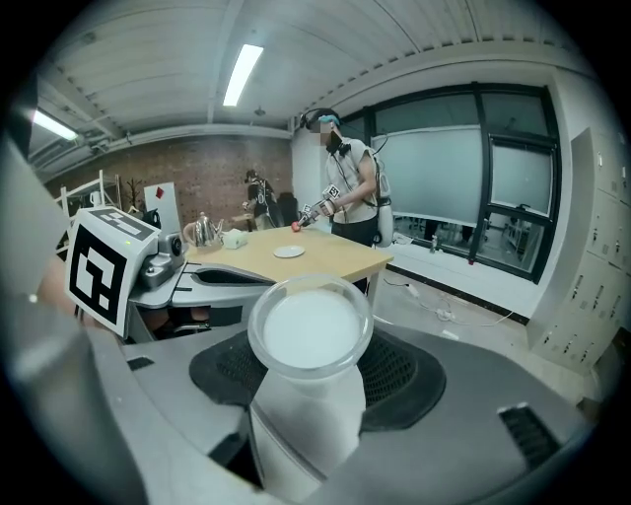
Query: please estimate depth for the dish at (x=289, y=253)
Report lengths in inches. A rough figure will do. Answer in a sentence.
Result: Relative to the camera, the dish at (x=289, y=253) sits at a depth of 28 inches.
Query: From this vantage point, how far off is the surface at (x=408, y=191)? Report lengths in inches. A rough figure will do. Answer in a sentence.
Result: Looking through the camera, the surface at (x=408, y=191) is about 74 inches away.
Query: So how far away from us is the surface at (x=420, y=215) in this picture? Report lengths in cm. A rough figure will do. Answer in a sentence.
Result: The surface at (x=420, y=215) lies at roughly 183 centimeters from the camera.
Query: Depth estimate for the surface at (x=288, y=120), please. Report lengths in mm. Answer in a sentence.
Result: The camera is separated from the surface at (x=288, y=120) by 2748 millimeters.
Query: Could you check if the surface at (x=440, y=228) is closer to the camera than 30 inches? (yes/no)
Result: no
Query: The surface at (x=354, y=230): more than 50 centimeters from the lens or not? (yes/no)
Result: yes
